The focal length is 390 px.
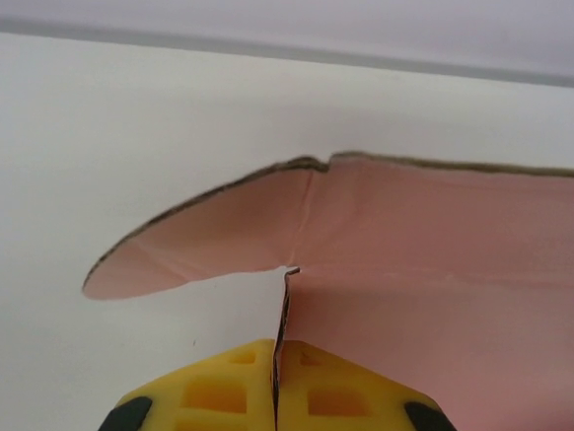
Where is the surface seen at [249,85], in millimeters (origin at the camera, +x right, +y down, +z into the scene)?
(-33, -114, 339)

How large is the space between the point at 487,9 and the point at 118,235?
1.229ft

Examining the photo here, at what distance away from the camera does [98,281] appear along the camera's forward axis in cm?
23.4

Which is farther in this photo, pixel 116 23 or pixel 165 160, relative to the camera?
pixel 116 23

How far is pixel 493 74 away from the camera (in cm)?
39.6

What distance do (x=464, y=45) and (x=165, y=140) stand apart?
30.6 centimetres

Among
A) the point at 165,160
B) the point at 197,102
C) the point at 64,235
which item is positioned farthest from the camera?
the point at 197,102

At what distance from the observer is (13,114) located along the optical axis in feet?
0.958

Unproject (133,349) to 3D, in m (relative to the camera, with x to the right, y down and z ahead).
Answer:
(-0.090, 0.079, 0.223)

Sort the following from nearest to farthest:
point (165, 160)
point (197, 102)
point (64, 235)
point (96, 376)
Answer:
point (96, 376) < point (64, 235) < point (165, 160) < point (197, 102)

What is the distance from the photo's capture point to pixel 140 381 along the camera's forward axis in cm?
21.6

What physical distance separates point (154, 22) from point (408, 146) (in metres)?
0.256

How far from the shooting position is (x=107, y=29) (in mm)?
352

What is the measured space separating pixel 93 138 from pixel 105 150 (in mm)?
15

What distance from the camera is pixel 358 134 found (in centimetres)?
32.8

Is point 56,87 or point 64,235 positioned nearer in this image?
point 64,235

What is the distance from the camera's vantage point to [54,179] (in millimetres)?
270

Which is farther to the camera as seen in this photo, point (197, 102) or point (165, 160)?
point (197, 102)

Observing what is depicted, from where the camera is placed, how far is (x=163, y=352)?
0.225 metres

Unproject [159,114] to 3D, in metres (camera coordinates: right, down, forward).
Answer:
(-0.104, -0.081, 0.311)

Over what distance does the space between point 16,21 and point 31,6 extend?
0.024m

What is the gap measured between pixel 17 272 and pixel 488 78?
43.8cm

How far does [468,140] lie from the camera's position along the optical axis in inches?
13.46
